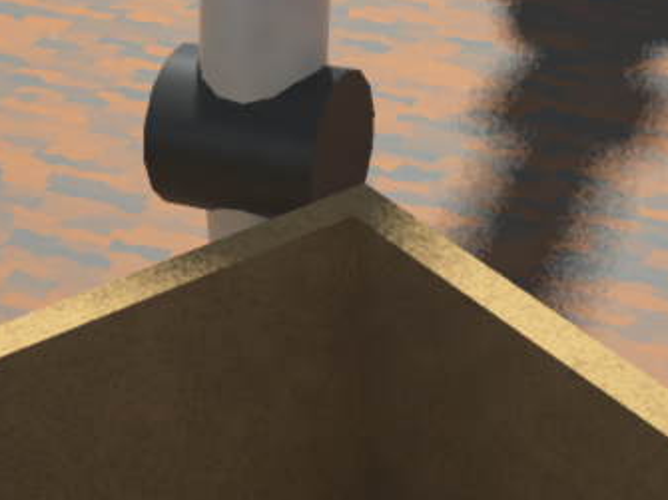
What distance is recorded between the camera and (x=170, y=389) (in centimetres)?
56.0

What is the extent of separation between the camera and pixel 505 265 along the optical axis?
0.86 m

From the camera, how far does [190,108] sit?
71.4 centimetres

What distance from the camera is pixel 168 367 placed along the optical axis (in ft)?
1.82
